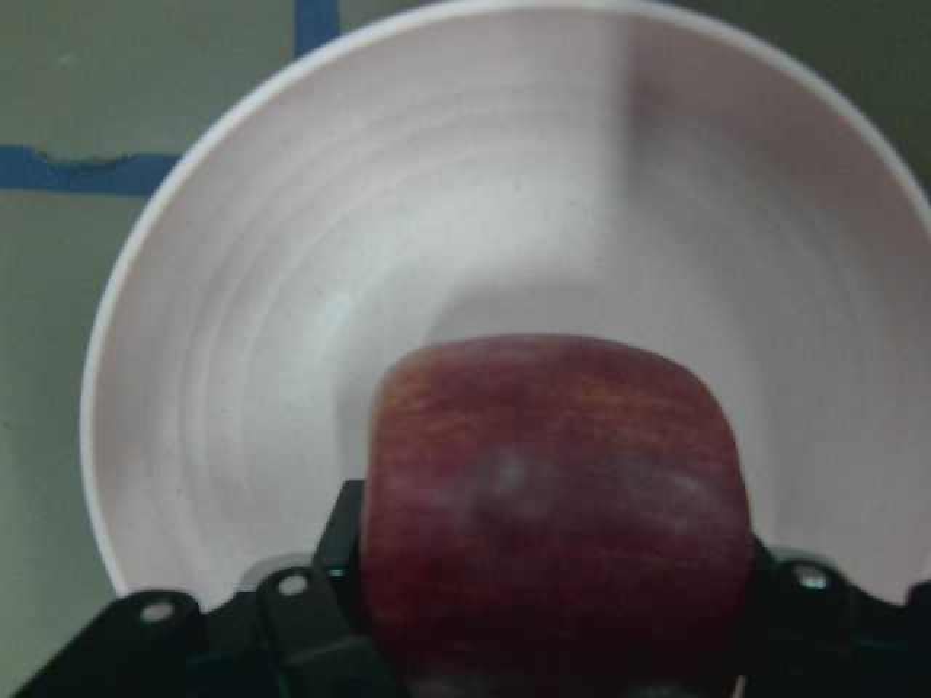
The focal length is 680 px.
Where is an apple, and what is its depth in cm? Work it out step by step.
Position in the image: (557, 546)
Edge pixels: (362, 516), (748, 516)
Span in pixels = 748 - 362 = 386 px
Real span ~ 6.3 cm
Distance from the camera = focal length * real span / span in pixels = 680 * 6.3 / 386 = 11.1 cm
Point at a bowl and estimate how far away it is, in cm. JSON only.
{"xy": [629, 173], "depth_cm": 15.4}
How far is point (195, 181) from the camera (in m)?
0.13
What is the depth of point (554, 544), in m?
0.10
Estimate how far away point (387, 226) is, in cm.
15.6
